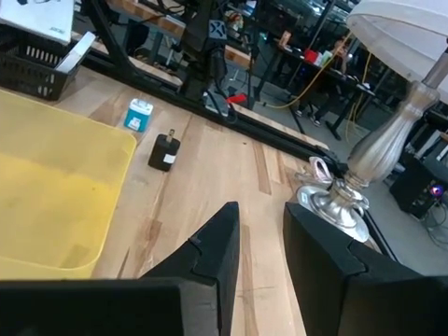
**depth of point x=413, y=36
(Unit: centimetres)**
Somewhere near 42.5 centimetres.

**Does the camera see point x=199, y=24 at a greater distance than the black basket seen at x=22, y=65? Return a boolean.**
true

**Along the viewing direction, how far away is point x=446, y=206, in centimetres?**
The depth is 305.5 centimetres.

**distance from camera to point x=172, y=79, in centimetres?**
The camera is 74.1 centimetres from point x=172, y=79.

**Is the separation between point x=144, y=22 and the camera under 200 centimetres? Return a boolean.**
true

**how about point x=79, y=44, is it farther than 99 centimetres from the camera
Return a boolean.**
false

